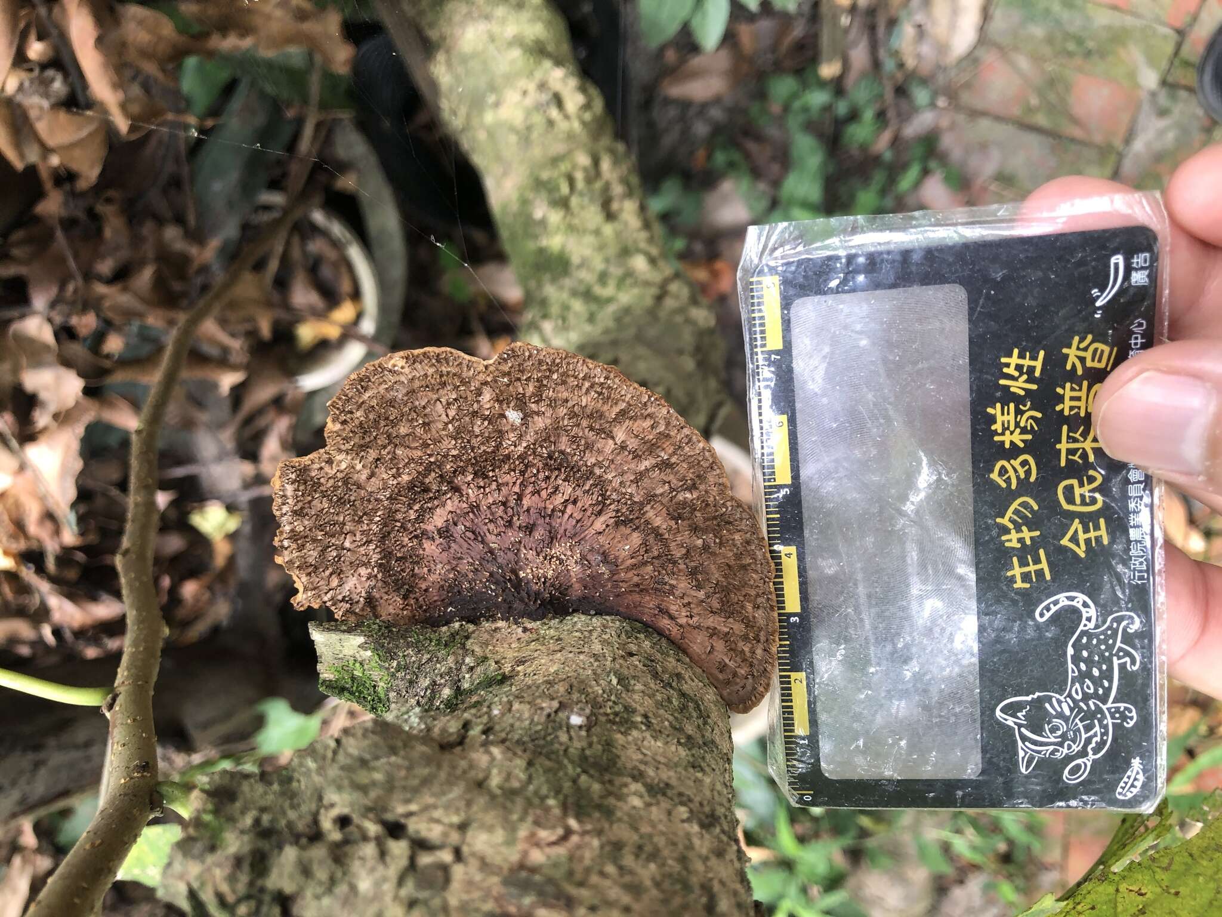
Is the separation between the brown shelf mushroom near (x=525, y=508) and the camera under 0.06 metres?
no

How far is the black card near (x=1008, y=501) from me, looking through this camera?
0.144 metres

